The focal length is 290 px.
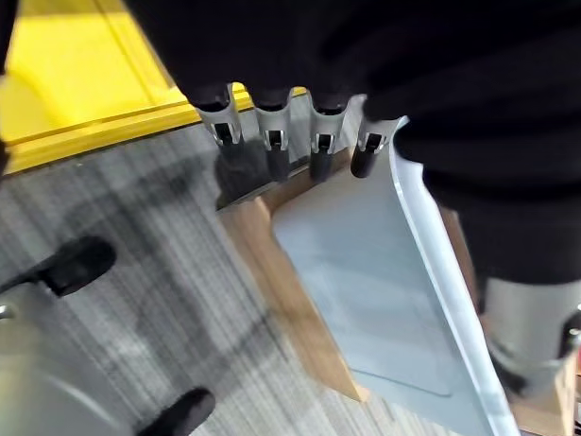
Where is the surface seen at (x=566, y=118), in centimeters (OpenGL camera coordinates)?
(7.5, 2.7, -8.0)

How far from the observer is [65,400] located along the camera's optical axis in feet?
0.629

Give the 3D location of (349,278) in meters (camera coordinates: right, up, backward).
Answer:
(0.098, -0.102, -0.485)

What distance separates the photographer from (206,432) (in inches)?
22.23

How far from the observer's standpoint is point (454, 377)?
1.304ft

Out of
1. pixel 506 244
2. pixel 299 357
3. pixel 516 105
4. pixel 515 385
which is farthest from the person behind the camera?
pixel 299 357

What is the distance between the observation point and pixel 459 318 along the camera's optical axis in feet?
1.117

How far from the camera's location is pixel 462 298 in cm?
32.4

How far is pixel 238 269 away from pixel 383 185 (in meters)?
0.400

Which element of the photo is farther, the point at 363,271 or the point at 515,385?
the point at 363,271

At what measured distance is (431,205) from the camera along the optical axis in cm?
30.5

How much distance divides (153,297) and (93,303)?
0.306 ft

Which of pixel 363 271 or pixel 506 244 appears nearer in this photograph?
pixel 506 244

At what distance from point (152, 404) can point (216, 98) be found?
60.0 cm

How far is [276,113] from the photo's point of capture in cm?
16.0

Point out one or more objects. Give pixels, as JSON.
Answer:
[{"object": "box", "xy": [386, 279]}]

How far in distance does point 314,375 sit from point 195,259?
0.419m

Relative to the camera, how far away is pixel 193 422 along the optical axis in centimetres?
53.8
